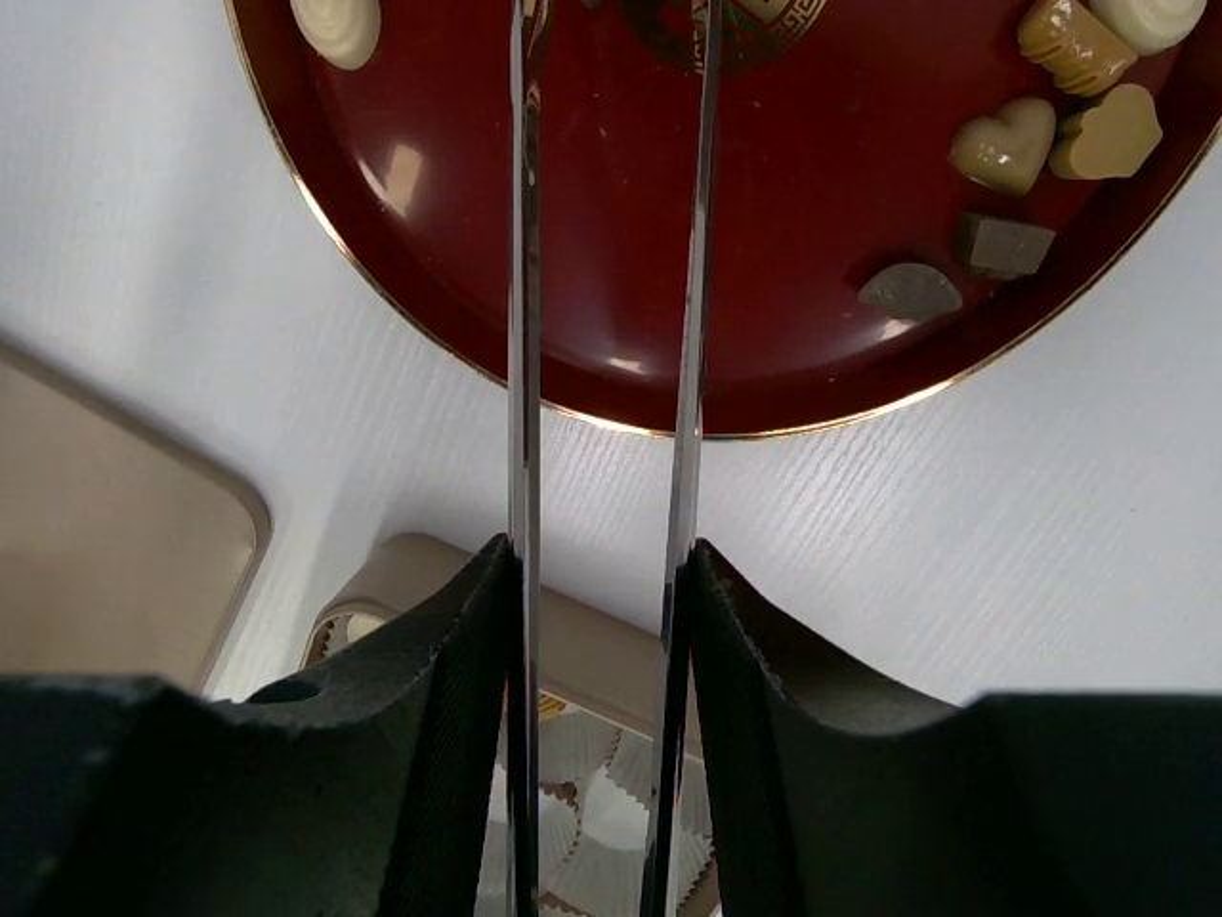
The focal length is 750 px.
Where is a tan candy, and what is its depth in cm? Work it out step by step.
Position in the image: (1104, 142)
Edges: (1087, 110), (1129, 176)
Span in the image = √((1129 − 1087)² + (176 − 110)²) = 78 px
Actual span ≈ 2.3 cm
Distance from the camera = focal length × actual span / span in the image = 750 × 2.3 / 78 = 22.1 cm
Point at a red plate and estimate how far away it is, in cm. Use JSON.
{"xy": [837, 182], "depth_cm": 24.3}
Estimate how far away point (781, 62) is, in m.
0.23
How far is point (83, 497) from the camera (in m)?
0.32
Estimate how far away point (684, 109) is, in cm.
24.1
